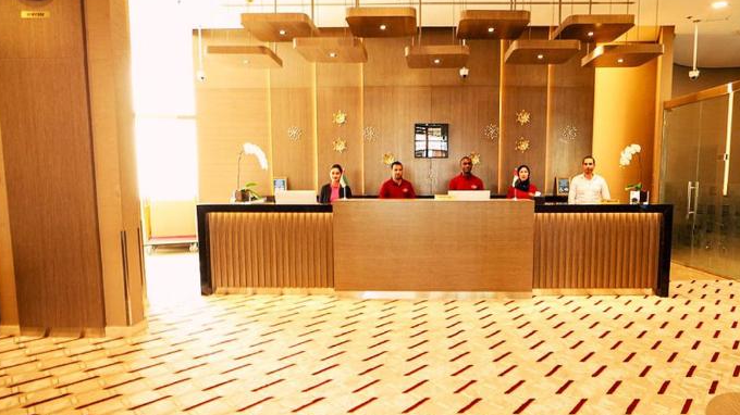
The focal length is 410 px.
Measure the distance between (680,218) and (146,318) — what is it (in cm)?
831

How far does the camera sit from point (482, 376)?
123 inches

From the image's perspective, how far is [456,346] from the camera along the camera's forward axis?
146 inches

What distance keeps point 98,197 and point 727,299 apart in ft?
23.7

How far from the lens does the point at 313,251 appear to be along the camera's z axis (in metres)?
5.40

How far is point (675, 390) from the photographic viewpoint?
2.68 m

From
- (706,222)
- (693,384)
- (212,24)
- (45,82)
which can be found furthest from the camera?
(212,24)

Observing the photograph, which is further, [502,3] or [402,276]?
[502,3]

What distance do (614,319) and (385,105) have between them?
5.52 meters

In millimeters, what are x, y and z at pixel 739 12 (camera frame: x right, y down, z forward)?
(6420, -3403, 6025)

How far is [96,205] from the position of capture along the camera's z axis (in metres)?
4.36

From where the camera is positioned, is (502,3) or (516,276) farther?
(502,3)

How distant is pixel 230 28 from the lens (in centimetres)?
820

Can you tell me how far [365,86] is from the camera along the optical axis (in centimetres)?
798

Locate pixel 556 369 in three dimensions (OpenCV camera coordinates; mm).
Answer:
(1524, 1316, 3124)

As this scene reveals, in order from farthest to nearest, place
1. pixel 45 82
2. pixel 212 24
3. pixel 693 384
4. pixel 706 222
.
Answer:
pixel 212 24, pixel 706 222, pixel 45 82, pixel 693 384

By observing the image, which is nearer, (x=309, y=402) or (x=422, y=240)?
(x=309, y=402)

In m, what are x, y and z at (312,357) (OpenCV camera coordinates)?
(-0.45, 1.29, 3.68)

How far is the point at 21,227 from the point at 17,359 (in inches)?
47.5

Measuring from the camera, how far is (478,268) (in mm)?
4896

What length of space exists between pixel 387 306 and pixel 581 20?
162 inches

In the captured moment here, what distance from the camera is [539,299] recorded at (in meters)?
4.90

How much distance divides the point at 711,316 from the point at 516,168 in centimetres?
407
